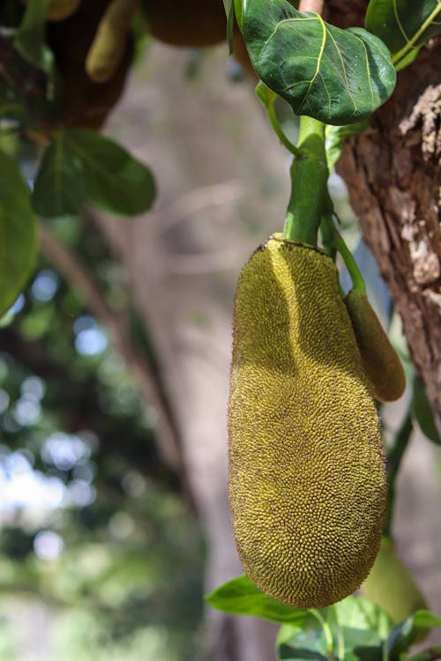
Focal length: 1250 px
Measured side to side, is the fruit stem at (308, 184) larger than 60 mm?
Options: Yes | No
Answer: No
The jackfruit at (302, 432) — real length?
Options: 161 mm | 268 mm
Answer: 268 mm
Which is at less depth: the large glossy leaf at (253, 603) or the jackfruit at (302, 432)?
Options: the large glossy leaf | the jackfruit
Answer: the jackfruit
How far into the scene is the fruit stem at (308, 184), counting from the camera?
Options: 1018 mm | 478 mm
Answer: 1018 mm
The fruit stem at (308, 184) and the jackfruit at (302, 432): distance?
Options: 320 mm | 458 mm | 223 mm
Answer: 223 mm
